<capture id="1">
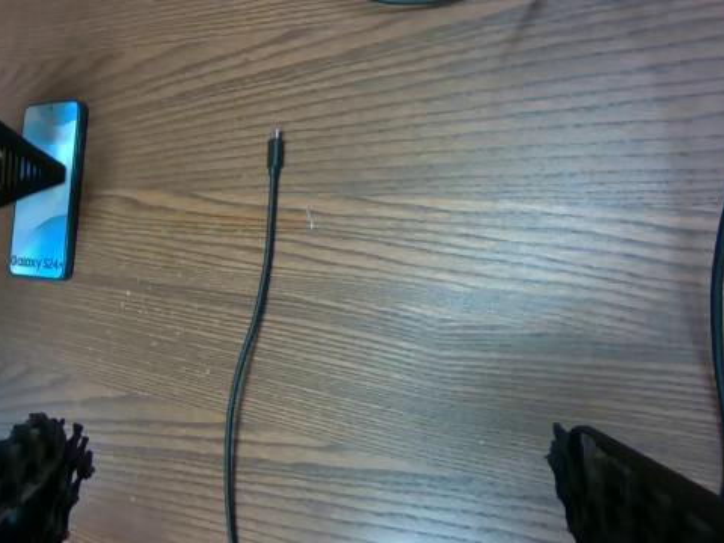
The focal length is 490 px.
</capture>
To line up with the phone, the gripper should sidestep left.
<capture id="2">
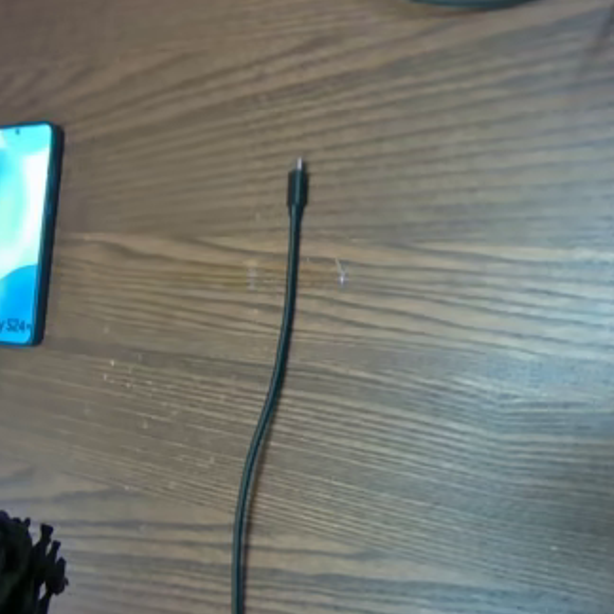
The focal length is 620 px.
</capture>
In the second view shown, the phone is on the left.
